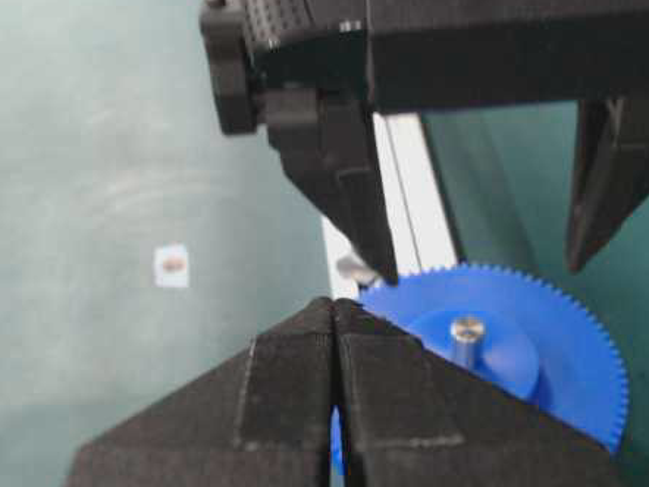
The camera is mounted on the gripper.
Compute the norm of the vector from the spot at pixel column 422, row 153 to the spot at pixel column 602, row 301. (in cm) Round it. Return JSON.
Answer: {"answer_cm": 12}
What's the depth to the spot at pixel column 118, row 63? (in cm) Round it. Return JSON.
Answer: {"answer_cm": 65}
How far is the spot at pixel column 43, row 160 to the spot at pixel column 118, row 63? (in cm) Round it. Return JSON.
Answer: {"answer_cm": 10}
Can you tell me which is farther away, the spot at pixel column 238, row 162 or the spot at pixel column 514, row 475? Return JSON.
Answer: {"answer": "spot at pixel column 238, row 162"}
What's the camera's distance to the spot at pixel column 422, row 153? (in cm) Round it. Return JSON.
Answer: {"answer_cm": 52}
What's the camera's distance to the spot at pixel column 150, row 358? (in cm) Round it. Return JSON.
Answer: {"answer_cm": 46}
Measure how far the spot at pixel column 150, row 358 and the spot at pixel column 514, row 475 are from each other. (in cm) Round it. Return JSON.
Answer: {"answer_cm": 39}
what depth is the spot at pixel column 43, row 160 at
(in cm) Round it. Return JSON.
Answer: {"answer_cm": 58}
